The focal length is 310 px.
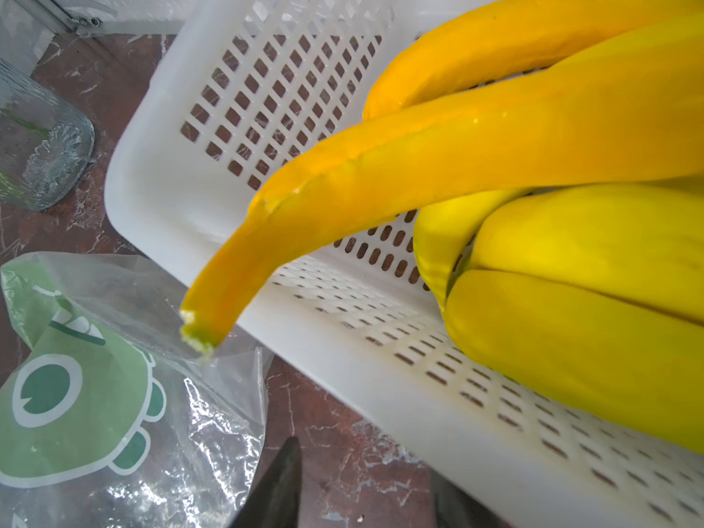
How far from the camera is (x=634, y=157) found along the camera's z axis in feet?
0.255

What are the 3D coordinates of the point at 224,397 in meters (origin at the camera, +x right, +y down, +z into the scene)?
(-0.083, 0.082, 0.208)

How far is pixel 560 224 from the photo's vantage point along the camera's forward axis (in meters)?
0.096

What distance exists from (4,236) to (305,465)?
46.0cm

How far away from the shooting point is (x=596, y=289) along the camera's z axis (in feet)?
0.299

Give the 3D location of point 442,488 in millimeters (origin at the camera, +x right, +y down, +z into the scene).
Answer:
(23, 52, 77)

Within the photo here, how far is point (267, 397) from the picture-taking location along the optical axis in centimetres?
20.5

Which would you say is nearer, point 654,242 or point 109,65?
point 654,242

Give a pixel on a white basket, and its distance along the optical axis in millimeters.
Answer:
[216,88], 171 millimeters

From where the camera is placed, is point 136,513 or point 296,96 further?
point 136,513

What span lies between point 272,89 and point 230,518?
0.796 feet

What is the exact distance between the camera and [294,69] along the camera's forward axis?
0.188 m

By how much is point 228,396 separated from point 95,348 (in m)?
0.113

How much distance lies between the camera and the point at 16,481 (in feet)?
0.665

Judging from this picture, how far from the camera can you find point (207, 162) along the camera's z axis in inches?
6.89

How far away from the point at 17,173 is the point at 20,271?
171 millimetres

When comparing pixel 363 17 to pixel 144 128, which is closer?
pixel 144 128

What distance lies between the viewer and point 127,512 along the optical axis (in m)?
0.217
